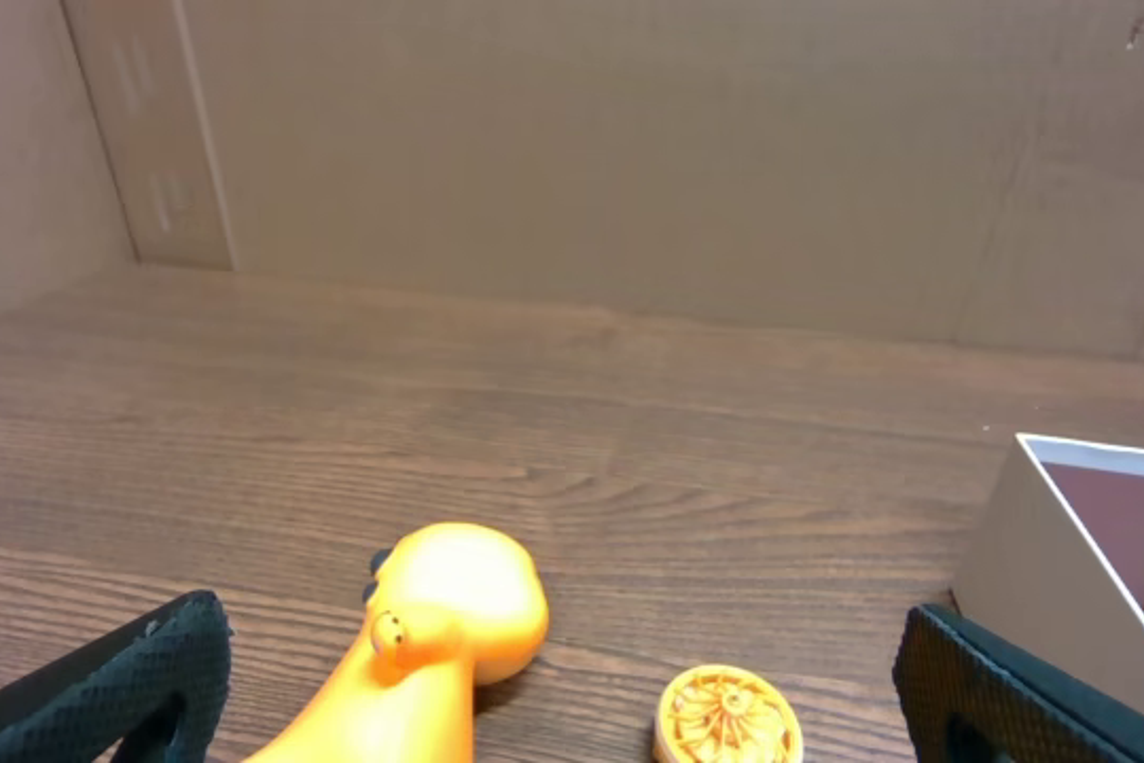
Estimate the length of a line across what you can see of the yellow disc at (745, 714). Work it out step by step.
Real size ≈ 5.0 cm
Opposite edges: (657, 714), (793, 714)
Size in the image = 793 − 657 = 136 px
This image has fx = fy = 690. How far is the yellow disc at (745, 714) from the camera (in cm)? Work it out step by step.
Depth = focal length × real size / size in the image = 690 × 5.0 / 136 = 25.4 cm
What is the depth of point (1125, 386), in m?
0.530
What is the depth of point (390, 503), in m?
0.380
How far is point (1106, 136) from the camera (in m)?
0.493
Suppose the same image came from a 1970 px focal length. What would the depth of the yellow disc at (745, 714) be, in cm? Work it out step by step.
Depth = focal length × real size / size in the image = 1970 × 5.0 / 136 = 72.4 cm
